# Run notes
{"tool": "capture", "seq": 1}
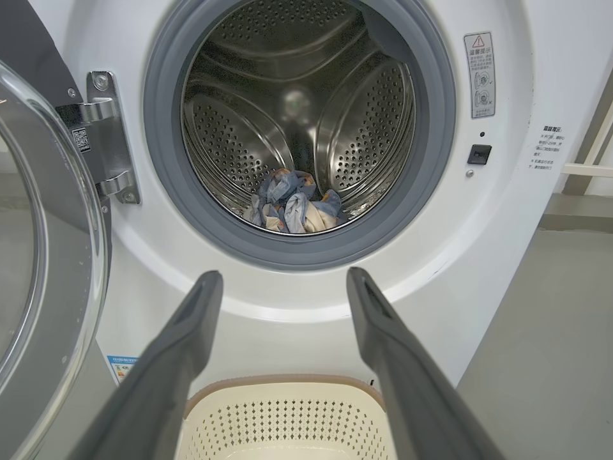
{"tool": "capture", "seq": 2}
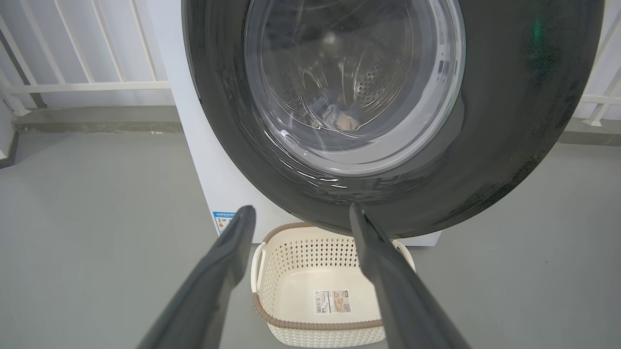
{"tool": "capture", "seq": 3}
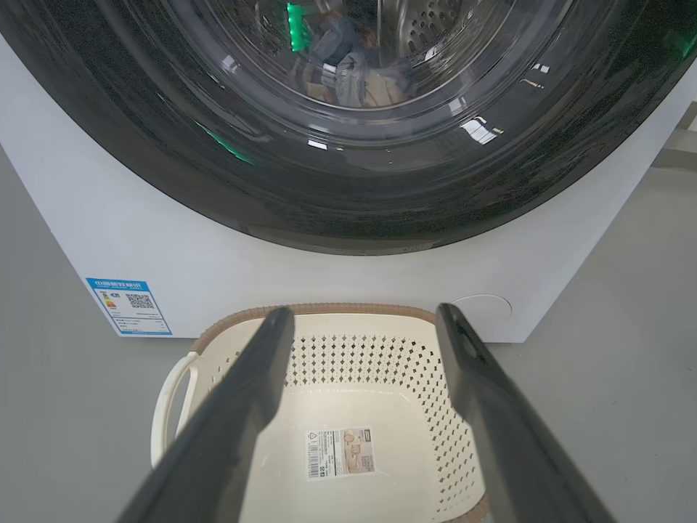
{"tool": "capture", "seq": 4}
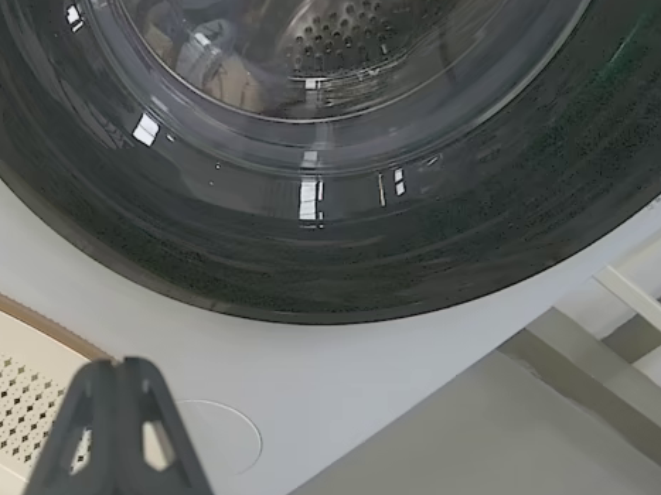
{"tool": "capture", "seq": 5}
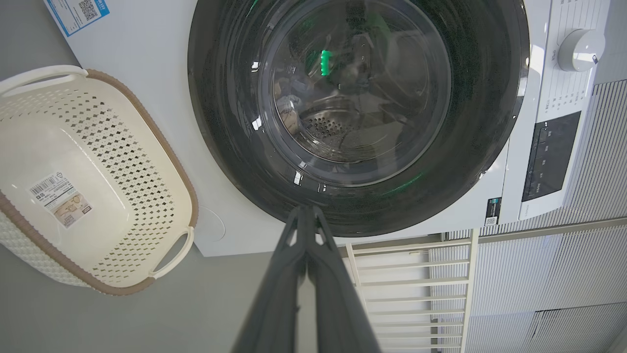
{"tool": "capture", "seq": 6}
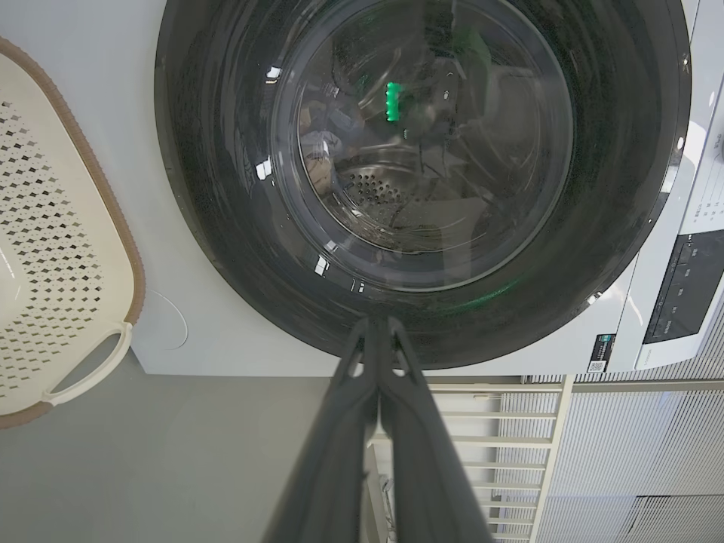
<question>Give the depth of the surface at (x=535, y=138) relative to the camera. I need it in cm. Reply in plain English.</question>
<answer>The distance from the camera to the surface at (x=535, y=138) is 33.9 centimeters.</answer>
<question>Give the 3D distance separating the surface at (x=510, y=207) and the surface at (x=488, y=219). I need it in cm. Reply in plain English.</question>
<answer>The distance of the surface at (x=510, y=207) from the surface at (x=488, y=219) is about 2.6 centimeters.</answer>
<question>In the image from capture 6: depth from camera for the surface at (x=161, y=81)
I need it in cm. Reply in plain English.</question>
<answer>From where the picture was taken, the surface at (x=161, y=81) is about 31.5 centimeters away.</answer>
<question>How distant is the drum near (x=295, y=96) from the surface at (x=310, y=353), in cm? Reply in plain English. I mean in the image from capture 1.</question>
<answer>Taking depth into account, the surface at (x=310, y=353) and the drum near (x=295, y=96) are 47.6 centimeters apart.</answer>
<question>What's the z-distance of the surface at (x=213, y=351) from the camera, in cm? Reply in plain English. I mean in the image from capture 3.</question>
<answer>The camera sees the surface at (x=213, y=351) at a depth of 36.6 centimeters.</answer>
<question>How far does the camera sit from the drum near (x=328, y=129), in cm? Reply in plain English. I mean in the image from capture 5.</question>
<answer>The distance between the lens and the drum near (x=328, y=129) is 42.7 centimeters.</answer>
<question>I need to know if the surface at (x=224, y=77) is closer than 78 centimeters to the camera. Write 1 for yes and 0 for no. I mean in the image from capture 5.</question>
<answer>1</answer>
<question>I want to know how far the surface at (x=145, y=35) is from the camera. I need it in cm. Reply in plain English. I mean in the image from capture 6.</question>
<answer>Measured from the camera, the surface at (x=145, y=35) is 32.7 centimeters away.</answer>
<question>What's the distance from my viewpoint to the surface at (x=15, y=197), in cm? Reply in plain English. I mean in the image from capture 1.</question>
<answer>The distance from the camera to the surface at (x=15, y=197) is 20.4 centimeters.</answer>
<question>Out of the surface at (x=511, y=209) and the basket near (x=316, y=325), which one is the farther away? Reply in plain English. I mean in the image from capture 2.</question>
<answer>Given the surface at (x=511, y=209) and the basket near (x=316, y=325), the farther one from the lens is the surface at (x=511, y=209).</answer>
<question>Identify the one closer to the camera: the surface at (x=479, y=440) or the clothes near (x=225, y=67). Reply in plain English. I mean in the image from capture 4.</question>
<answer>Looking at the surface at (x=479, y=440) and the clothes near (x=225, y=67), what sits nearer the lens is the clothes near (x=225, y=67).</answer>
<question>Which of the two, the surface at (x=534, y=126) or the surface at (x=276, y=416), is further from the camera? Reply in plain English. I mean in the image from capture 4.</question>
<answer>Out of the surface at (x=534, y=126) and the surface at (x=276, y=416), the one further from the camera is the surface at (x=276, y=416).</answer>
